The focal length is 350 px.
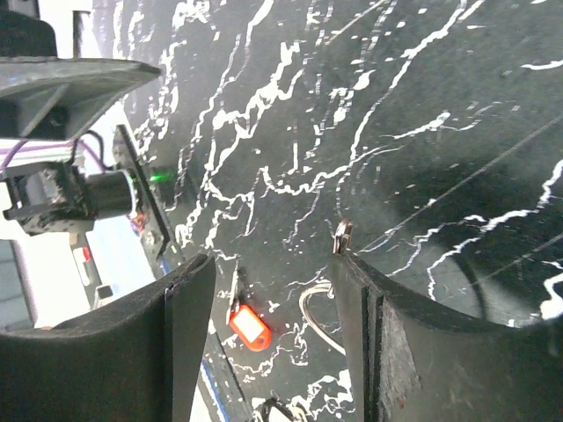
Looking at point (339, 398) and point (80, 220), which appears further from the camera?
point (80, 220)

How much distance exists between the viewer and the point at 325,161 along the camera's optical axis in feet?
0.677

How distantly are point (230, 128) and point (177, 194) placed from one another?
0.143 meters

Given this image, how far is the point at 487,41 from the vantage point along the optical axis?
0.130 m

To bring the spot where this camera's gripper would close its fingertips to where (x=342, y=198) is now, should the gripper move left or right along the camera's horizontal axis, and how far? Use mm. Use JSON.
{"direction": "right", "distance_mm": 43}

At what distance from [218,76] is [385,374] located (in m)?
0.255

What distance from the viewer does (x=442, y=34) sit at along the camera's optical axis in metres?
0.141

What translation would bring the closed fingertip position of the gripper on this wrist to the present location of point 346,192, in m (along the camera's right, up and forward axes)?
(0.045, 0.029, 0.050)

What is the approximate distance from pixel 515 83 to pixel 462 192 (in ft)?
0.150

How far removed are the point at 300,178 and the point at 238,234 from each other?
9.9cm

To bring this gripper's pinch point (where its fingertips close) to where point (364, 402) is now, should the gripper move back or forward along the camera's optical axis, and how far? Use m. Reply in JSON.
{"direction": "back", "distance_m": 0.046}

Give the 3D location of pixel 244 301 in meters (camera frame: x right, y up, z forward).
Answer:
(-0.034, -0.081, 0.318)

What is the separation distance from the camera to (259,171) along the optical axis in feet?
0.852

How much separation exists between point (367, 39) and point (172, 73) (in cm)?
23.1

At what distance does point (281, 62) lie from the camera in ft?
0.716

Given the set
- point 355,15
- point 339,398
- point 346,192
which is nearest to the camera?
point 355,15

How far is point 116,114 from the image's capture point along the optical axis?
505 millimetres

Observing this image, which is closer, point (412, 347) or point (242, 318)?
point (412, 347)

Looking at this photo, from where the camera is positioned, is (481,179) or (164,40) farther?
(164,40)

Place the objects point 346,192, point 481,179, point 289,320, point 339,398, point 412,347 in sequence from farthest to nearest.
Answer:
point 289,320
point 339,398
point 346,192
point 481,179
point 412,347

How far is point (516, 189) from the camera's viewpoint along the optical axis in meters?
0.133

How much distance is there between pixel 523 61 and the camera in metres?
0.123

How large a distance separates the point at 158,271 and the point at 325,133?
1.257 ft

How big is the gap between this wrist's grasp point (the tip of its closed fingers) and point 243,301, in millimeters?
185

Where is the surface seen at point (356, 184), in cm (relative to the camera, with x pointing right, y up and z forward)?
(4.1, 1.7, 19.2)

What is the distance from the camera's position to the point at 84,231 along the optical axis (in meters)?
0.437

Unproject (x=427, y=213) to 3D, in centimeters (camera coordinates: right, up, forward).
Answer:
(6.9, 0.1, 16.3)
